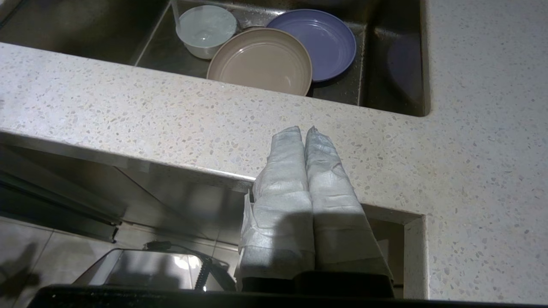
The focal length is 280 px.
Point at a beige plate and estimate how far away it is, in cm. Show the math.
Location: (261, 60)
Opposite edges: (218, 50), (311, 66)
Size in the image = √((311 − 218)² + (66 − 50)²) = 94 px
Real size ≈ 18.0 cm
Distance = focal length × real size / size in the image = 280 × 18.0 / 94 = 53.6 cm
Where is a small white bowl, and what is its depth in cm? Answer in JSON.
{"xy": [208, 24], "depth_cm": 56.1}
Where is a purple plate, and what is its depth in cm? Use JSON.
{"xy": [317, 28], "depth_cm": 60.6}
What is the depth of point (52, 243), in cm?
101.9
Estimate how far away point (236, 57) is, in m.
0.533
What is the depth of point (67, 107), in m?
0.262
